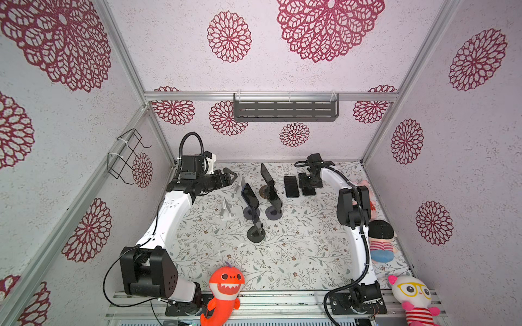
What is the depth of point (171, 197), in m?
0.548
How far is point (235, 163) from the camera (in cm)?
123.2
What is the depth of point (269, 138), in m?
1.169
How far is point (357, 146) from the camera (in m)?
1.214
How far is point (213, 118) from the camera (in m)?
1.055
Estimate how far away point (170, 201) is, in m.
0.536
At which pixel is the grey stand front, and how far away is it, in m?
(255, 234), 0.914 m
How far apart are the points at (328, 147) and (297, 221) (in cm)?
52.3
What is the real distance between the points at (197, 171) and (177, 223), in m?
0.195
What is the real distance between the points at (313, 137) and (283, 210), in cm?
47.0
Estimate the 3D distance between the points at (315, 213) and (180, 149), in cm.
69.7
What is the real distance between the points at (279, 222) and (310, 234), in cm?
15.3
